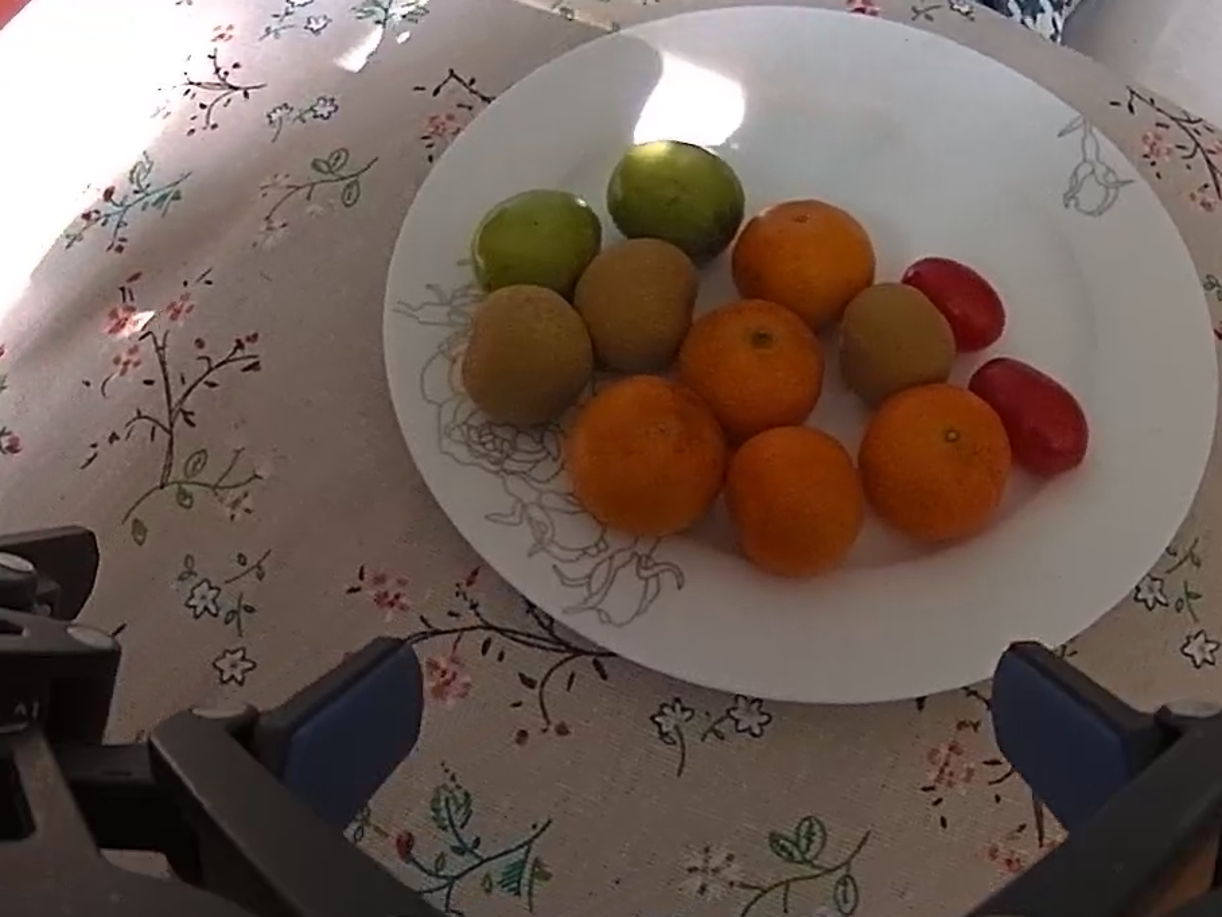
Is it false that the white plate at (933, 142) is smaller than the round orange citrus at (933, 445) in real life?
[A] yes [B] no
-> [A]
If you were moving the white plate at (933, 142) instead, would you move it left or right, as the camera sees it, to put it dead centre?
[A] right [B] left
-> [B]
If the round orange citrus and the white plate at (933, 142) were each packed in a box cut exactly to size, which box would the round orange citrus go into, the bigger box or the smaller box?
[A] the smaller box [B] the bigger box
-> [A]
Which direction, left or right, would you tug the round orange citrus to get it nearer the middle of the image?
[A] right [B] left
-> [B]
